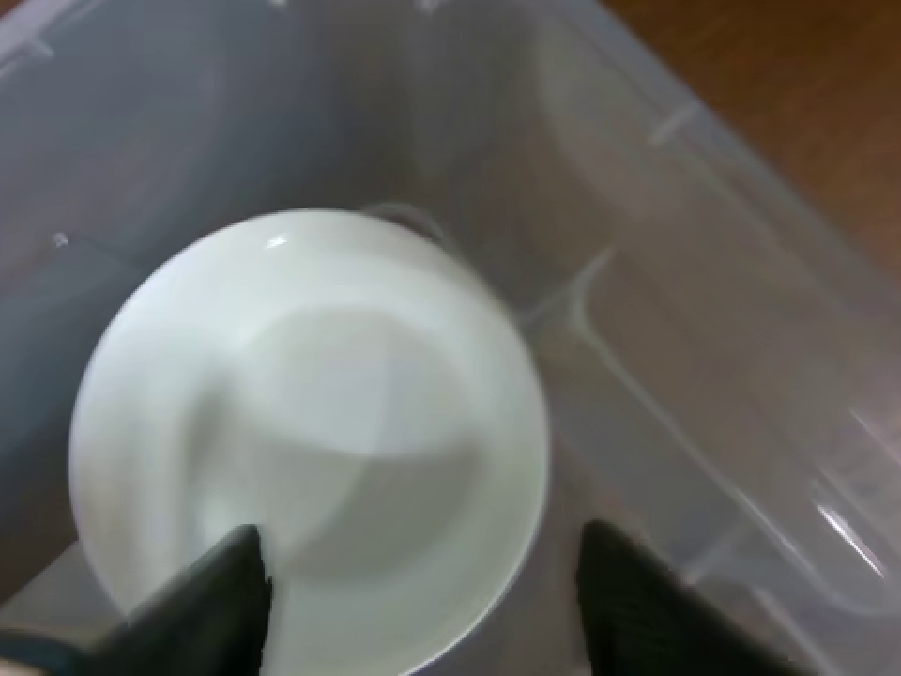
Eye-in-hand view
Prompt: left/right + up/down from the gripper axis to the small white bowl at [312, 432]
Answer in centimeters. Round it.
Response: 4cm to the left, then 4cm down.

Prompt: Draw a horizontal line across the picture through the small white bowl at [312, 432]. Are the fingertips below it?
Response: Yes.

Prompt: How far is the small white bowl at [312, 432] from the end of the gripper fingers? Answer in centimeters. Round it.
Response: 11cm.

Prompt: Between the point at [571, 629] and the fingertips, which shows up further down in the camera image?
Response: The point at [571, 629].

